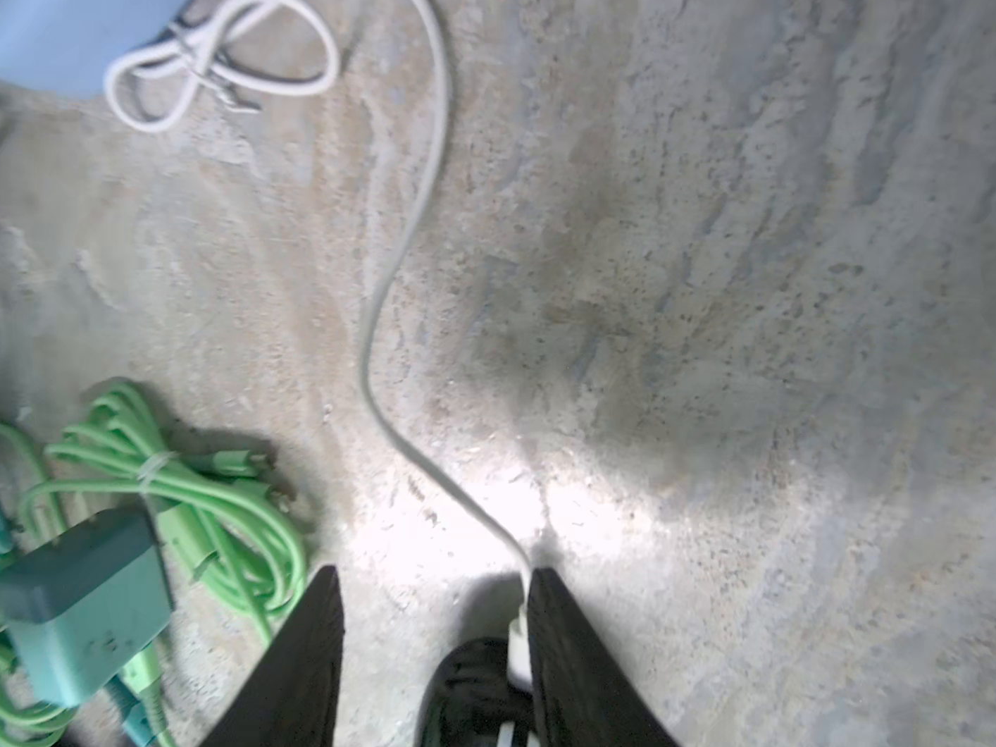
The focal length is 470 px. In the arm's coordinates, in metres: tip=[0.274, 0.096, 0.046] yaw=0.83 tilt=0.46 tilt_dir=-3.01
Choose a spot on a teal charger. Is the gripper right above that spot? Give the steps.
Teal charger: pixel (81, 596)
Where the gripper would land: (487, 484)
Offset right in the image ≈ -0.133 m
Offset up in the image ≈ -0.049 m
Image right, in the arm's axes = (cos(yaw), sin(yaw)) = (cos(0.83), sin(0.83)) = (0.675, 0.738)
Image up, in the arm's axes = (-sin(yaw), cos(yaw)) = (-0.738, 0.675)
Move = offset right × image right + offset up × image up = -0.133 × (0.675, 0.738) + (-0.049) × (-0.738, 0.675) = (-0.054, -0.131) m
Target = tip + move = (0.274, 0.096) + (-0.054, -0.131) = (0.220, -0.035) m
Distance to move = √((-0.054)² + (-0.131)²) = 0.142 m
Lined up (within 0.02 m)? 0.142 ≥ 0.02, so no
